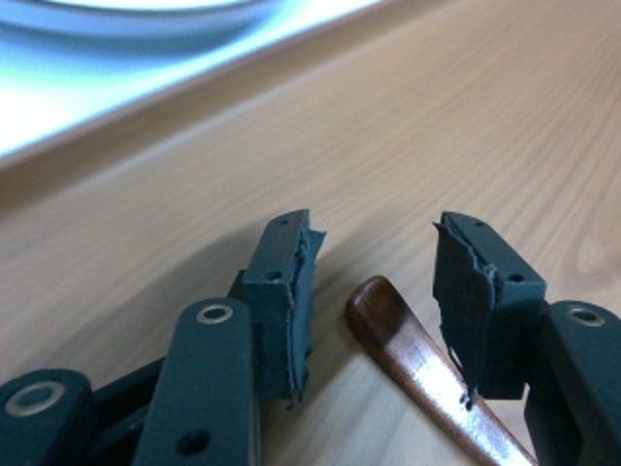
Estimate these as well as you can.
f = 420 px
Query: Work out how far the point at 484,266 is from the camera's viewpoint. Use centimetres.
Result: Its depth is about 7.7 cm.
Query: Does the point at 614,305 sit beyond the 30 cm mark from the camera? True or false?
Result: false
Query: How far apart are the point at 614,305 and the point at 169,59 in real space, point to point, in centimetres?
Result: I'd say 17.4 cm.
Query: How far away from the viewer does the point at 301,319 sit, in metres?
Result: 0.083 m from the camera.
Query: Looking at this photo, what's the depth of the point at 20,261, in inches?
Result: I'd say 3.7 in.
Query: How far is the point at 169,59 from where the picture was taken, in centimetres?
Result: Its depth is about 12.8 cm.
